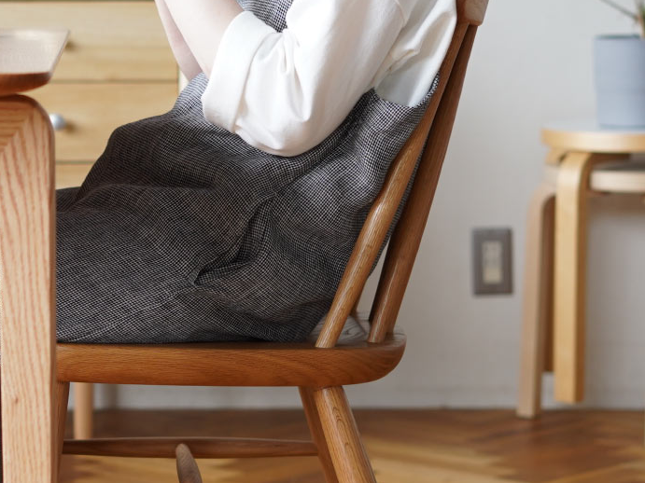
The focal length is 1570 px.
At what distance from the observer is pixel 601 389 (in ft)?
10.9

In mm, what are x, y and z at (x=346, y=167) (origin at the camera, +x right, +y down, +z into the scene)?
(22, -68, 1448)

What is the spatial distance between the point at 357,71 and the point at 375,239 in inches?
6.4

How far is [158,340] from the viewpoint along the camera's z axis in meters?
1.43

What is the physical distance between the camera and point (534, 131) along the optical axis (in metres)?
3.30

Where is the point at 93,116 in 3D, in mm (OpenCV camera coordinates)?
(-417, -229, 2837)

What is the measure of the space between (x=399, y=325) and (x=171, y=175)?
69.0 inches

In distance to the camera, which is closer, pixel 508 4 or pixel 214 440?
pixel 214 440

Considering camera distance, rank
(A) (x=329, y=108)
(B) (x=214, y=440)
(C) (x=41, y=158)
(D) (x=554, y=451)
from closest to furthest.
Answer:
1. (C) (x=41, y=158)
2. (A) (x=329, y=108)
3. (B) (x=214, y=440)
4. (D) (x=554, y=451)

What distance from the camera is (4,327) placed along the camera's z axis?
116cm

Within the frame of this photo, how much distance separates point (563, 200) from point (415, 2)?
166 cm

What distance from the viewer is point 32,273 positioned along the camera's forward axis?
1155 mm

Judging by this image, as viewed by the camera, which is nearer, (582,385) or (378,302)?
(378,302)

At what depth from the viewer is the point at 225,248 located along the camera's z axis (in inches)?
56.6

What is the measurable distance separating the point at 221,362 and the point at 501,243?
193 centimetres

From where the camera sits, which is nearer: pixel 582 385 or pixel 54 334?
pixel 54 334

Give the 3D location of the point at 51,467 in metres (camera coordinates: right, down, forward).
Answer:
(-0.21, 0.18, 1.20)

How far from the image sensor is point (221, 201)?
4.75 feet

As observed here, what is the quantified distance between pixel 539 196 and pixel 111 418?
3.15ft

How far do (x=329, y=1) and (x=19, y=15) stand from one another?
5.26ft

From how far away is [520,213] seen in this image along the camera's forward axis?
10.8 feet

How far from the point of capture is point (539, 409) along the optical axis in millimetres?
3220

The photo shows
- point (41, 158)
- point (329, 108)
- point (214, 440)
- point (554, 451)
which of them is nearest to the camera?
point (41, 158)
